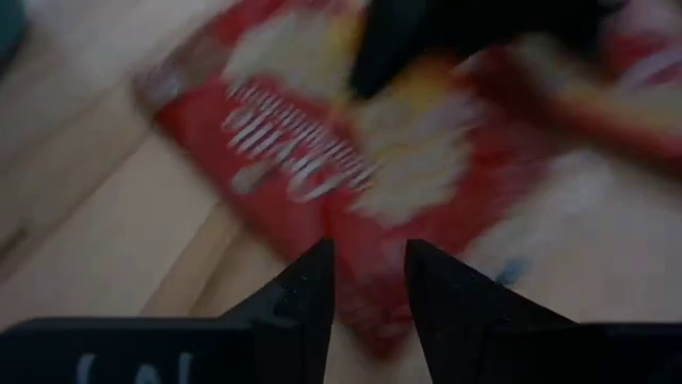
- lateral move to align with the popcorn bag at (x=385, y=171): right 0.6 cm
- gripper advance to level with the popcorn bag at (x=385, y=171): 3.1 cm
